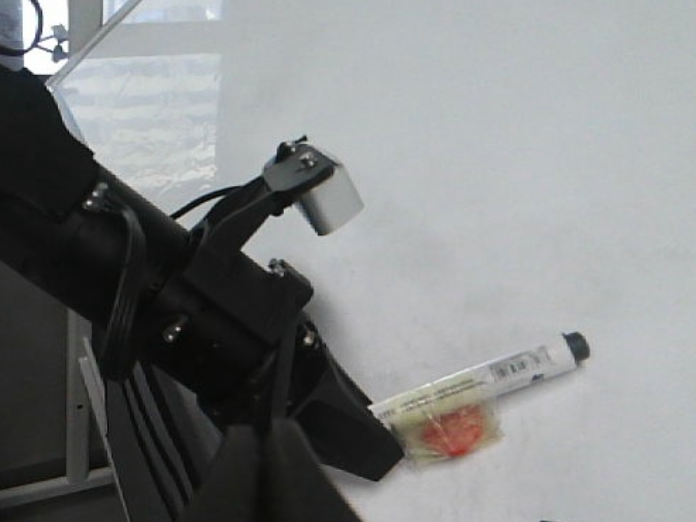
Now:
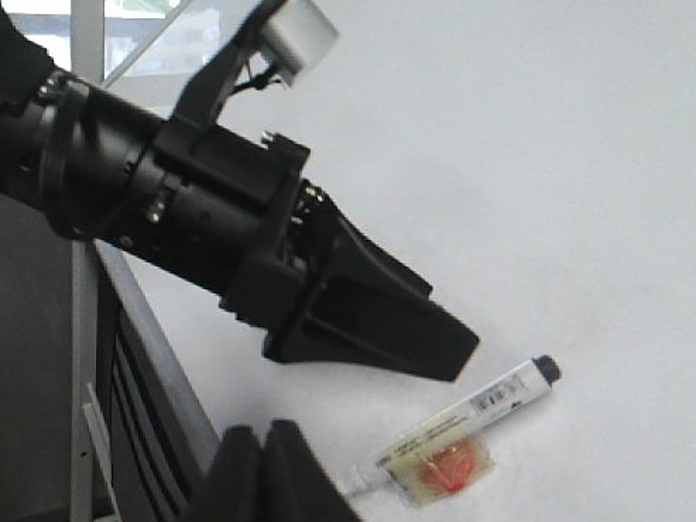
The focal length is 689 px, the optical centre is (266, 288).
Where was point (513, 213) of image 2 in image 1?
[532, 167]
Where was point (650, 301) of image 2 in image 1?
[676, 263]
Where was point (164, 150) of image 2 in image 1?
moved
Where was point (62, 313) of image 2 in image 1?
hidden
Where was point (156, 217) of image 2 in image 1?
moved
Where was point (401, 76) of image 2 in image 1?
[417, 19]
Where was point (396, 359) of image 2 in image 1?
moved
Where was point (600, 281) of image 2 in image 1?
[624, 241]
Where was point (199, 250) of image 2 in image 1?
moved
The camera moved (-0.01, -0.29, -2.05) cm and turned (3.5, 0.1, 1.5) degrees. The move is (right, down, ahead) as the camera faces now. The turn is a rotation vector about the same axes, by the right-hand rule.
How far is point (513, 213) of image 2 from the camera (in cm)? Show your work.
Same point in image 1: (532, 167)
Lens distortion: small
Without the rotation = (532, 167) rotated by (-3.5, -0.1, -1.5) degrees = (526, 203)
Shift in x = 526 − 513 = 13 px
Pixels from centre = 526 − 266 = 260 px
Depth = (focal length × move right − pixels from centre × move ahead) / shift = (689 × (-0.01) − 260 × (-2.05)) / 13 = (-6.89 − (-533)) / 13 = 526.11 / 13 = 40.5 cm
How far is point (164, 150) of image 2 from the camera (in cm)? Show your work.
Same point in image 1: it moved, so can't triangulate
Estimated depth ≈ 26.4 cm
